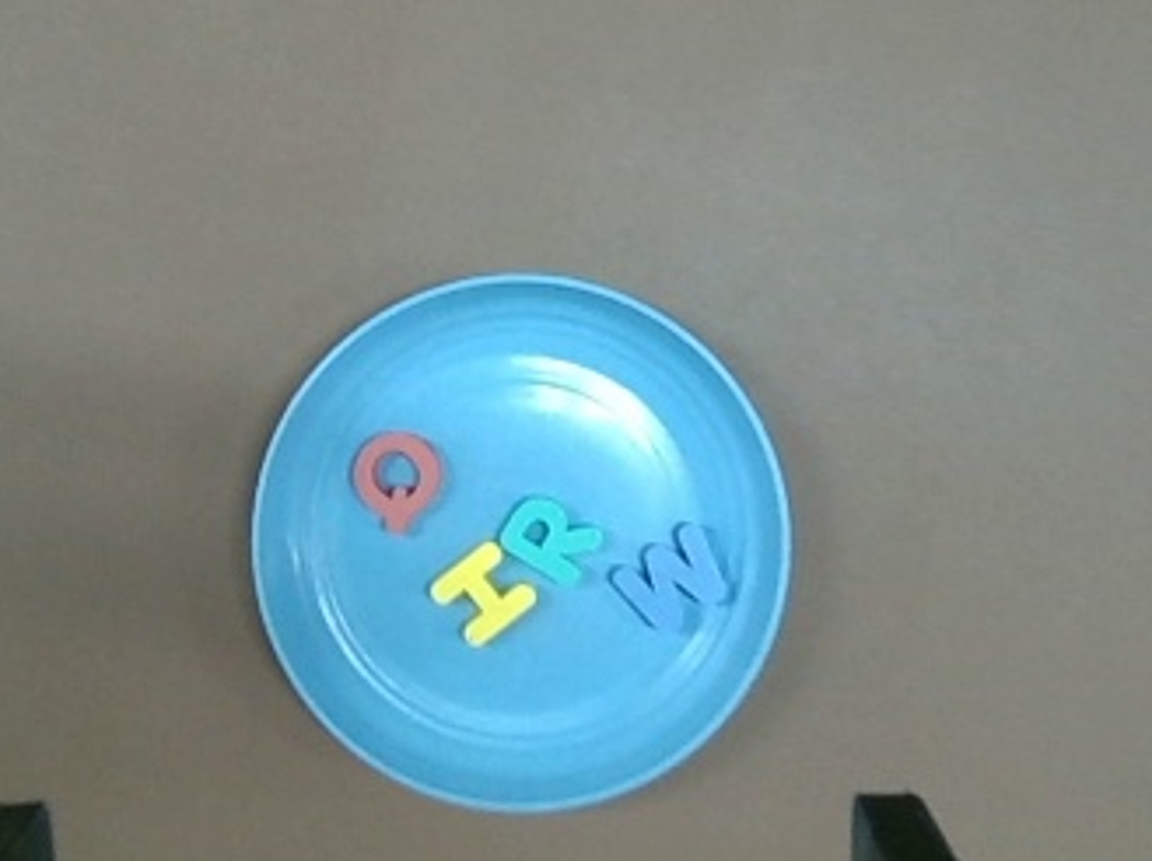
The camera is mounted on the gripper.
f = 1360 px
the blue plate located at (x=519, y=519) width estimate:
196 mm
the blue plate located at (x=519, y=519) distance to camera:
510 mm
